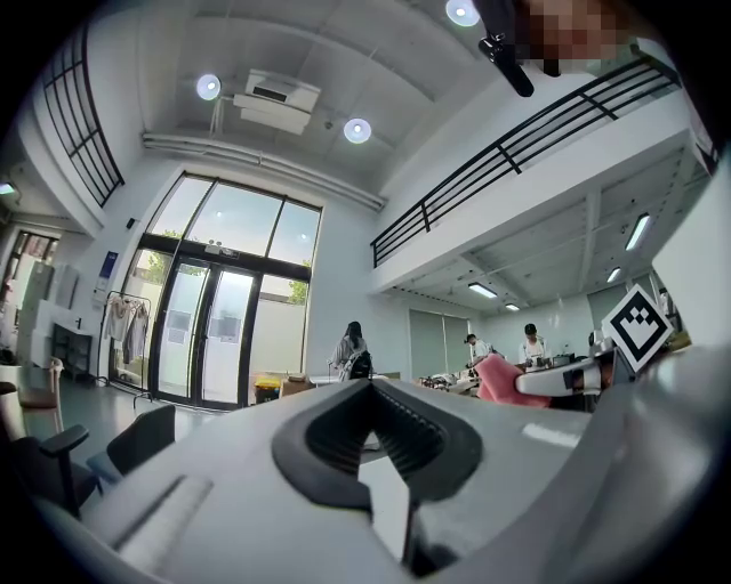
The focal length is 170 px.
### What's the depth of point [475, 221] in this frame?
about 1.67 metres

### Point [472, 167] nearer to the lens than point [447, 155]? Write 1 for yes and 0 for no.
1

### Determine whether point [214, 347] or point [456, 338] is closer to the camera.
point [214, 347]

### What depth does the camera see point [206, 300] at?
about 2.13 metres

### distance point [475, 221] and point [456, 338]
about 3.89 metres

